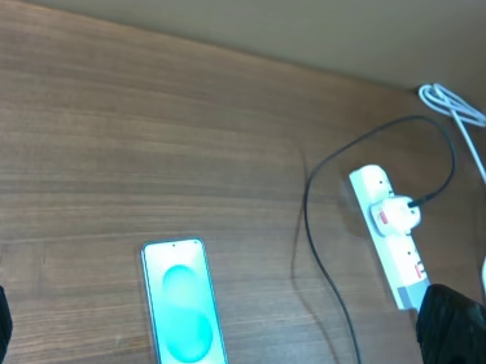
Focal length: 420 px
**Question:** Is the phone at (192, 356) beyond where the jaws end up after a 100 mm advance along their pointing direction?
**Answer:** yes

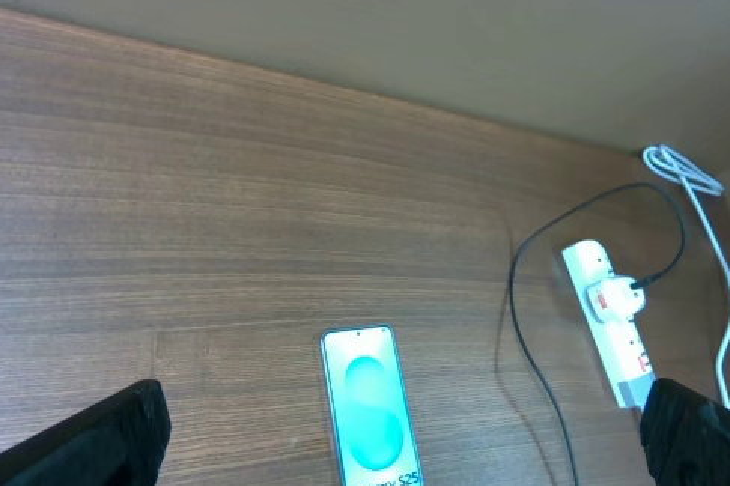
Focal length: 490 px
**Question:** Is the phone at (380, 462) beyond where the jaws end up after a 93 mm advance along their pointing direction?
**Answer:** yes

